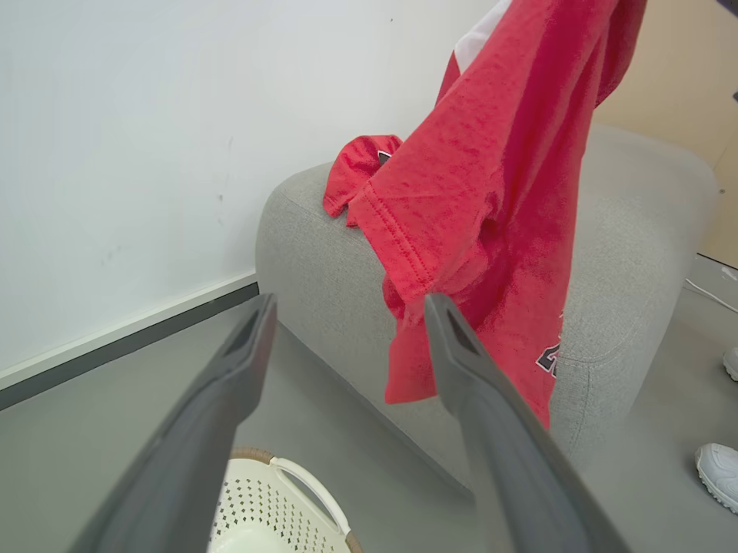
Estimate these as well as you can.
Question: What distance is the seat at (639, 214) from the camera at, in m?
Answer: Maybe 0.592 metres.

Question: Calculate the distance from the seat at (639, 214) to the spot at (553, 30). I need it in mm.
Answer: About 529 millimetres, straight-line.

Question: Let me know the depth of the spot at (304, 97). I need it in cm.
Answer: Maybe 71.6 centimetres.

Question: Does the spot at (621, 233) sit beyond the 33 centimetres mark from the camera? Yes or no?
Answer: Yes.

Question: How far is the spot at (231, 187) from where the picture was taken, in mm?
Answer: I'd say 682 millimetres.

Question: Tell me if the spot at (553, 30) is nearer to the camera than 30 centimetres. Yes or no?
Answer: Yes.

